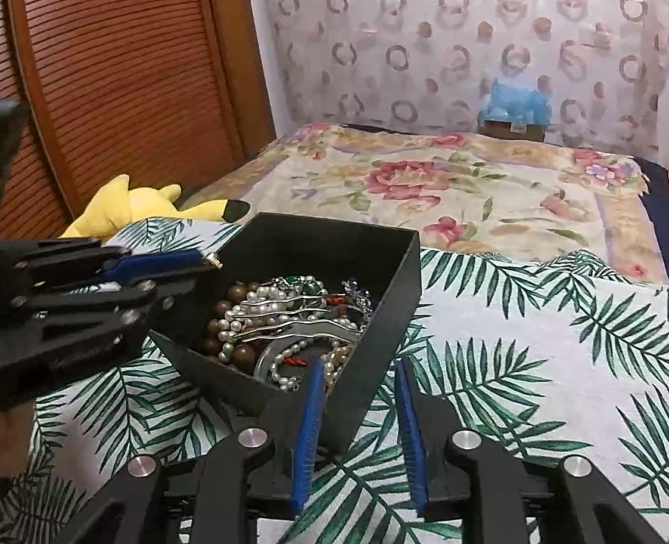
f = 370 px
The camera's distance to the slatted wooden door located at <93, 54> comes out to 719 mm.
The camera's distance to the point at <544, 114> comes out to 1494 mm.
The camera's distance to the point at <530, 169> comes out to 998 mm.
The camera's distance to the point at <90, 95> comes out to 761 mm.
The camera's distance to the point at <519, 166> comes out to 1025 mm.
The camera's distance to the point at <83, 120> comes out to 764 mm.
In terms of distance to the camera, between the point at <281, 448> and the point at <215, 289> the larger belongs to the point at <215, 289>.
